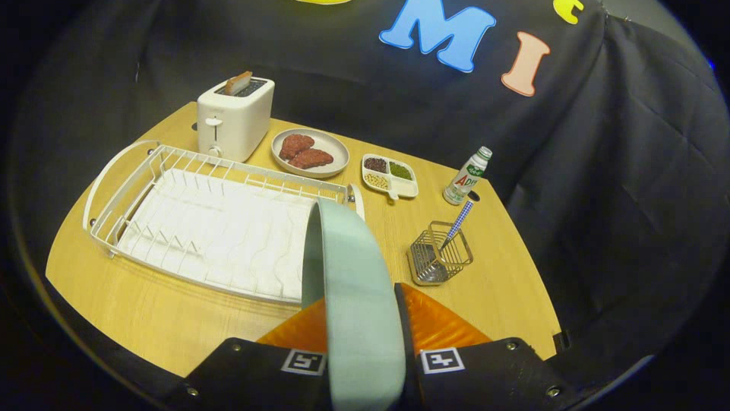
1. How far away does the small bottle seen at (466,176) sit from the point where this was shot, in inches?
I'd estimate 23.1 inches.
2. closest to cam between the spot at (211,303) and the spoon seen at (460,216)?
The spot at (211,303) is nearer.
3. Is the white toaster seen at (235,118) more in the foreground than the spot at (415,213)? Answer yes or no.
Yes
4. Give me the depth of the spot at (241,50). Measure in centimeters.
The camera is 55.0 centimeters from the spot at (241,50).
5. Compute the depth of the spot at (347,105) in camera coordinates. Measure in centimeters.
75.1 centimeters from the camera.
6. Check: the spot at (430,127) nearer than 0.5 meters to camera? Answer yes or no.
No
